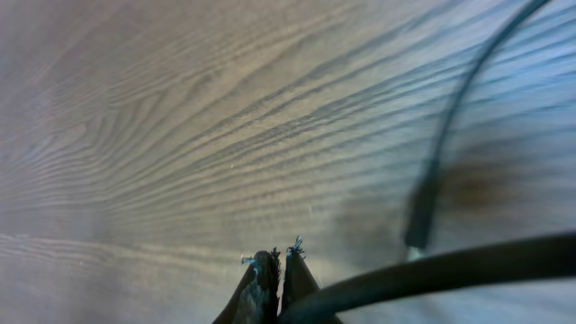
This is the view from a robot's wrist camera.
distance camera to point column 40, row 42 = 14.1 inches
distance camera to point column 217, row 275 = 7.8 inches
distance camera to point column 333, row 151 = 5.9 inches
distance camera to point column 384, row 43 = 5.3 inches
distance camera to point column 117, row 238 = 10.6 inches
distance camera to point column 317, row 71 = 6.1 inches
